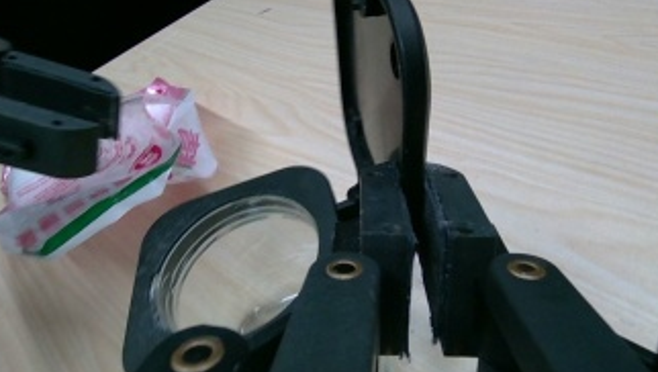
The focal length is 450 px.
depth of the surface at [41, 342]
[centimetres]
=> 26.0 centimetres
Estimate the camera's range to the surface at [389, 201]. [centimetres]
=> 8.6 centimetres
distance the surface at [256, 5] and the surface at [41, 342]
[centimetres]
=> 39.8 centimetres
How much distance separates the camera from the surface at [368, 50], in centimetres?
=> 12.5 centimetres
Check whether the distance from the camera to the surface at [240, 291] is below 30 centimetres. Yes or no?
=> Yes
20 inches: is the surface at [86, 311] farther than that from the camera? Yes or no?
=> No
